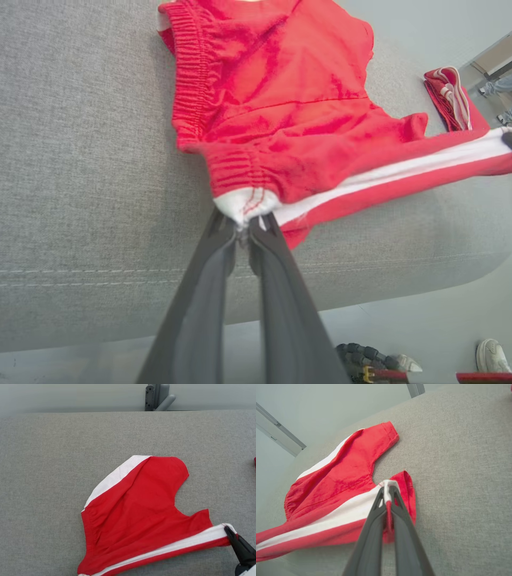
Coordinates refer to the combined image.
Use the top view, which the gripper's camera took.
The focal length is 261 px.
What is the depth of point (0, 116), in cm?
13.0
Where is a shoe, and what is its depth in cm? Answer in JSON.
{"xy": [493, 355], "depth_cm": 69.9}
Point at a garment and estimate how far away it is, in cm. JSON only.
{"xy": [278, 107], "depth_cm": 20.4}
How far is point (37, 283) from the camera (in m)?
0.126
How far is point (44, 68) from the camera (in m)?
0.146
